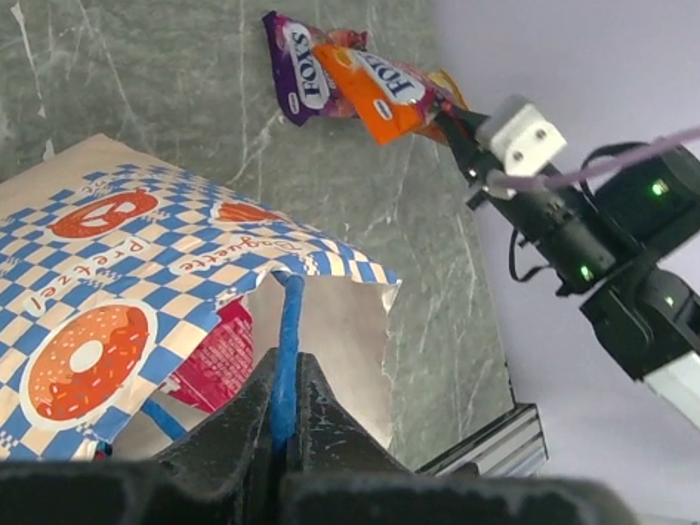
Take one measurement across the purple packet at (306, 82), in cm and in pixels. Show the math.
Real size ≈ 11.9 cm
Endpoints: (300, 125), (315, 27)
Apparent size = √((315 - 300)² + (125 - 27)²) = 99 px
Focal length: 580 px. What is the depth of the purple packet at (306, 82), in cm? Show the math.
Distance = focal length × real size / apparent size = 580 × 11.9 / 99 = 69.7 cm
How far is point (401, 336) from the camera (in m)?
0.74
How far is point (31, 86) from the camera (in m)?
0.48
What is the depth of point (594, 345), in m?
0.84
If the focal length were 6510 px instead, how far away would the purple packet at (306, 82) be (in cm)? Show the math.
Distance = focal length × real size / apparent size = 6510 × 11.9 / 99 = 782.5 cm
